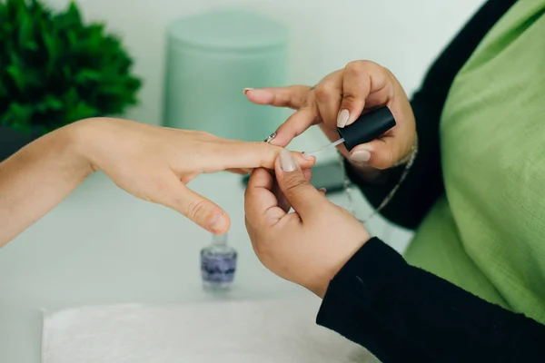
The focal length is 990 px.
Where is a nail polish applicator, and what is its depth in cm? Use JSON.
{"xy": [362, 130], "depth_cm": 76.0}
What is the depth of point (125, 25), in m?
1.189
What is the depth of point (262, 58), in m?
1.098
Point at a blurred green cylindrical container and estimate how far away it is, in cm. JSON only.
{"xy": [223, 73], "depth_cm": 108.7}
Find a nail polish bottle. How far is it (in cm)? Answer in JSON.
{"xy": [218, 263], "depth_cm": 84.1}
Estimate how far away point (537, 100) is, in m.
0.740
